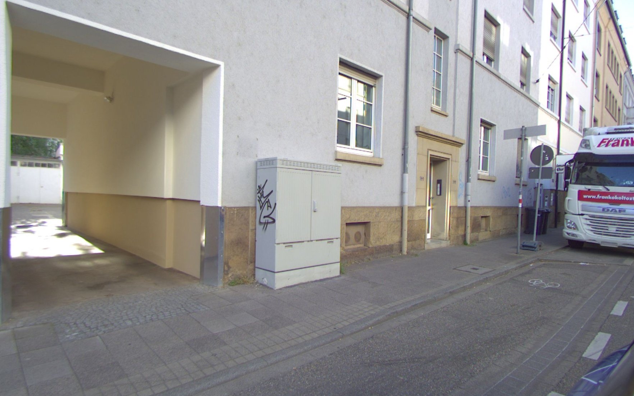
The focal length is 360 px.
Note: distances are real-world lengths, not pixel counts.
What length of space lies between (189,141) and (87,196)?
6.69 meters

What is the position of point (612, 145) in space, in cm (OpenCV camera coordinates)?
(849, -145, 1053)

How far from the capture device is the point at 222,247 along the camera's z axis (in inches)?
201

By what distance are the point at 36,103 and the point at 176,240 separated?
9.46m

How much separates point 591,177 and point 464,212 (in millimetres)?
6104

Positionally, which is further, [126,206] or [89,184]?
[89,184]

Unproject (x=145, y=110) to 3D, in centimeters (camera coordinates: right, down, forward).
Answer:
(-328, -162, 677)

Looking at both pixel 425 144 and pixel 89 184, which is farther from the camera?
pixel 89 184

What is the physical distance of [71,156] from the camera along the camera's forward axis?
11.6 m

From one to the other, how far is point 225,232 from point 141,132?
3.36 m

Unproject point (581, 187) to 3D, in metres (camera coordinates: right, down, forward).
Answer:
(7.89, -0.29, 10.92)

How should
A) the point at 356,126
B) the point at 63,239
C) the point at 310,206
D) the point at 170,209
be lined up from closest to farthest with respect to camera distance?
the point at 310,206, the point at 170,209, the point at 356,126, the point at 63,239

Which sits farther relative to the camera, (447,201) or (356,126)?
(447,201)

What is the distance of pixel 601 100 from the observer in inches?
1061

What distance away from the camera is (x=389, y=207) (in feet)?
26.2

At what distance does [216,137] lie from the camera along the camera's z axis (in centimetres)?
507

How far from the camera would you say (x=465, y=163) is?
1078 centimetres

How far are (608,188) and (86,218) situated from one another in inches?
596

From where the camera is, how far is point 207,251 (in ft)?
16.9

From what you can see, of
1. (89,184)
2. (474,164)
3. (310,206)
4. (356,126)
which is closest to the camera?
(310,206)

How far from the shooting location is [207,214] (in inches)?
202

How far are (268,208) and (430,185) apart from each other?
21.8 feet

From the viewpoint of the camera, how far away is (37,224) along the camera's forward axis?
1244 centimetres
